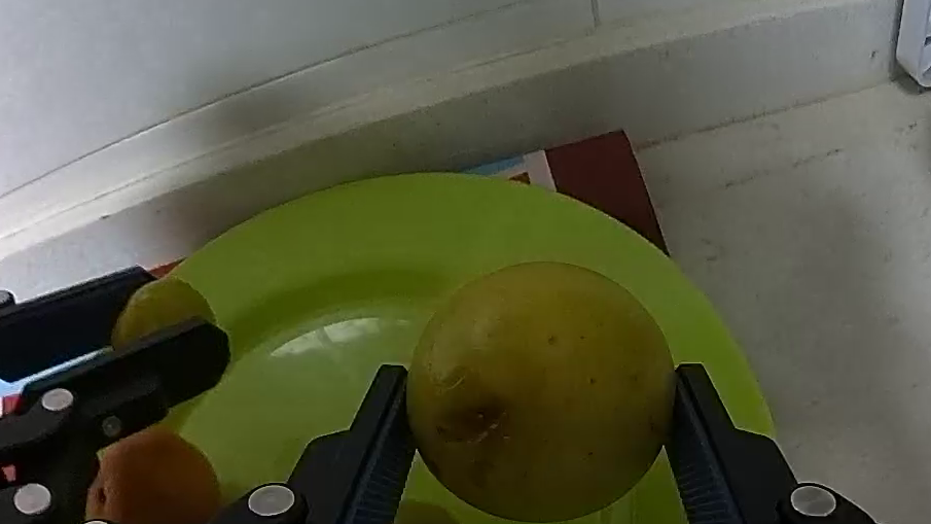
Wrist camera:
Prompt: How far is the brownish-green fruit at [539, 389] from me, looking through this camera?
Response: approximately 9.5 cm

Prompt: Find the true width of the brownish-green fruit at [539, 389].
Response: approximately 4.5 cm

